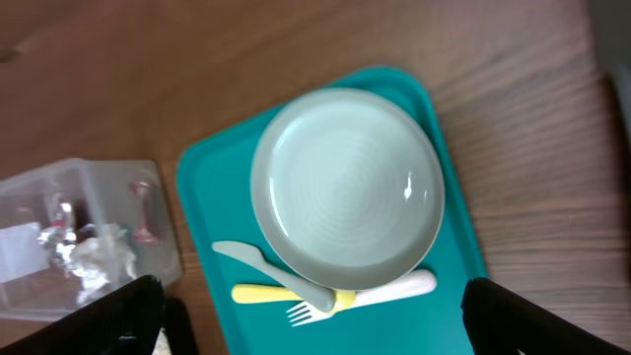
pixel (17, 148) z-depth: 57 cm
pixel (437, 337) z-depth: 29 cm
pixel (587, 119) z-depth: 23 cm
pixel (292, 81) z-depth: 33 cm
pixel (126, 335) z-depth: 8 cm
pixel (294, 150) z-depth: 33 cm
